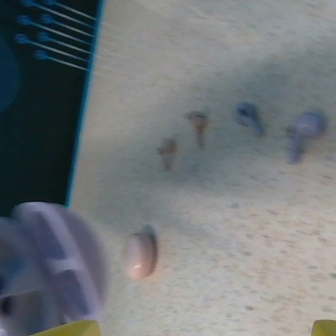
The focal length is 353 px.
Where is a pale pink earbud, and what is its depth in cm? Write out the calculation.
Position in the image: (140, 254)
Endpoints: (124, 252), (158, 252)
Size in the image = 158 − 124 = 34 px
Real size ≈ 3.7 cm
Depth = focal length × real size / size in the image = 353 × 3.7 / 34 = 38.4 cm
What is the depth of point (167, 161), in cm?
36.6
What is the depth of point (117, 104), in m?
0.536
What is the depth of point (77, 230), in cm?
11.8
